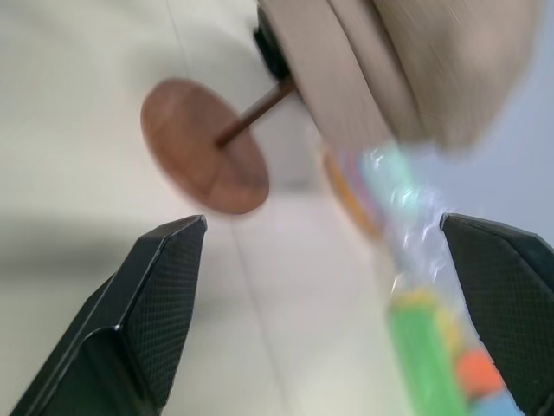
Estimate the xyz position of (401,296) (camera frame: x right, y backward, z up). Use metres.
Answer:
(0.159, -0.422, -0.111)

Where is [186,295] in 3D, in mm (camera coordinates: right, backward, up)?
(-21, -85, -22)

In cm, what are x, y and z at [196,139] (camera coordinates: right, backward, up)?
(-6.8, -30.4, 6.0)

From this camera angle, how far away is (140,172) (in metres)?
0.248

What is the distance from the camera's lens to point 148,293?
0.065 m

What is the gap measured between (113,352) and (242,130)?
24.4 centimetres

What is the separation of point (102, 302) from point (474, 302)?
87mm

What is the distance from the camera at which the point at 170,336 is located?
74 mm

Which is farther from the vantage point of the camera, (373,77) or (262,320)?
(262,320)

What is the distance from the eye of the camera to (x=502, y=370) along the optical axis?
2.99 inches

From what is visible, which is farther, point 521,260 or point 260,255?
point 260,255

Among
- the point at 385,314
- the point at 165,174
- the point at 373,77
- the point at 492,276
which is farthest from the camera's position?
the point at 385,314

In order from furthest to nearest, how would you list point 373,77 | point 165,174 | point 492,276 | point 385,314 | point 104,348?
point 385,314, point 165,174, point 373,77, point 492,276, point 104,348

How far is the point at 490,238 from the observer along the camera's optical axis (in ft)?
0.259

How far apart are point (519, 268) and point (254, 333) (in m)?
0.215

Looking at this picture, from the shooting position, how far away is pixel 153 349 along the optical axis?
0.218ft

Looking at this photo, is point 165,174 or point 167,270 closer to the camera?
point 167,270

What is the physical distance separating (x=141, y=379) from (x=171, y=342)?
1.2cm

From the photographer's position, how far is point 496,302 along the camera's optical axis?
77mm

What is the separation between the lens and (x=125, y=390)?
6.2 cm

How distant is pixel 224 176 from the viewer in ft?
1.019

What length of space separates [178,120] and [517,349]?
0.937ft
